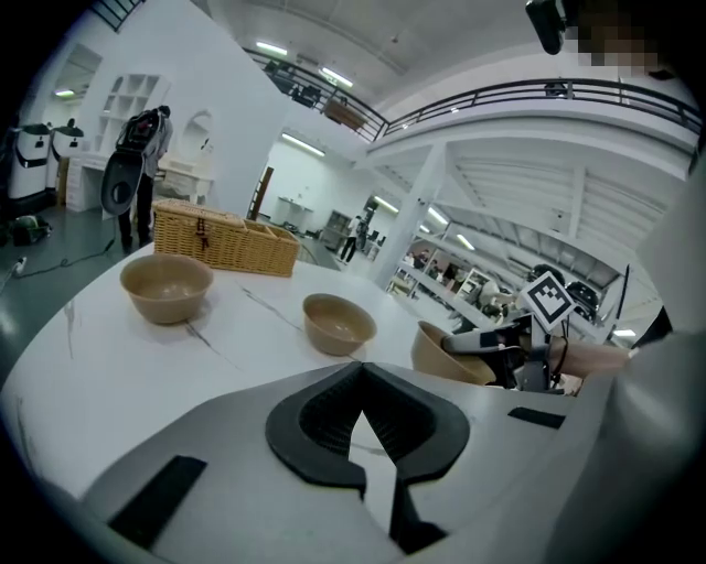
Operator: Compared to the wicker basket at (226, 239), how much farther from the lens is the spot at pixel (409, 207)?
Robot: 5.5 ft
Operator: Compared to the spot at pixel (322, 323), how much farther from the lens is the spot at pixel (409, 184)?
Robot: 13.5 ft
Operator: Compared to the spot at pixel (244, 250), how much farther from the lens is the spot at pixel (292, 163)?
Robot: 12.0 ft
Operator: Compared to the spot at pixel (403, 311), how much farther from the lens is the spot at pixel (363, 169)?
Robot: 12.6 ft
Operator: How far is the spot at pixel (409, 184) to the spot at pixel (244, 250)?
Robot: 17.1 ft
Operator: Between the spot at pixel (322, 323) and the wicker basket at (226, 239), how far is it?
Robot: 0.8 ft
